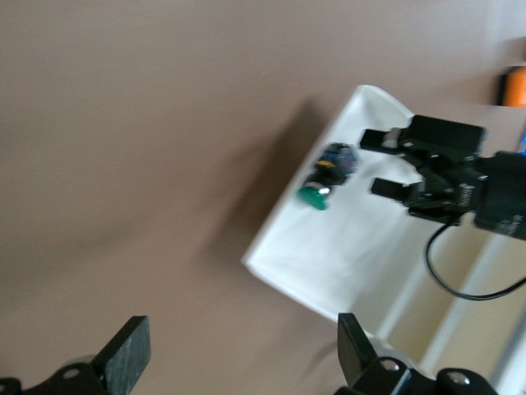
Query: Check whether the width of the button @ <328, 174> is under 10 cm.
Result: Yes.
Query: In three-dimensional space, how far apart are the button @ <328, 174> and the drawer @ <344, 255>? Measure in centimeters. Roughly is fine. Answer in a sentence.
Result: The segment joining the button @ <328, 174> and the drawer @ <344, 255> has a length of 16 cm.
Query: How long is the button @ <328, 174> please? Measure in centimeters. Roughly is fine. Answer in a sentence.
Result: Along its longest axis, the button @ <328, 174> measures 8 cm.
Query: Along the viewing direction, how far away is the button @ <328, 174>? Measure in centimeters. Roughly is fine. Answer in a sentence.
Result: The button @ <328, 174> sits 37 cm from the camera.
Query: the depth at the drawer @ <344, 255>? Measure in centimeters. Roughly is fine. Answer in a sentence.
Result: The distance between the lens and the drawer @ <344, 255> is 48 cm.
